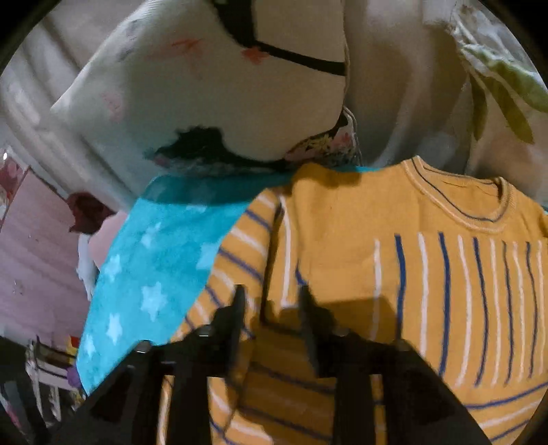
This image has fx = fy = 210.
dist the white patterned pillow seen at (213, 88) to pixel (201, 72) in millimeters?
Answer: 17 mm.
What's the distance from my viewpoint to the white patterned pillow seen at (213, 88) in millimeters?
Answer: 115 mm.
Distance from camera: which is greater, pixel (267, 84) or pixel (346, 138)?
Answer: Pixel (346, 138).
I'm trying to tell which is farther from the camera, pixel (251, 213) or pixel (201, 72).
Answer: Pixel (251, 213).
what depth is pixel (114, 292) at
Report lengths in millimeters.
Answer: 272 mm.
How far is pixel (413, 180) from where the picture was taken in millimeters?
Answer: 171 mm.
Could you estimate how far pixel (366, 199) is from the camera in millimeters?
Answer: 183 mm.
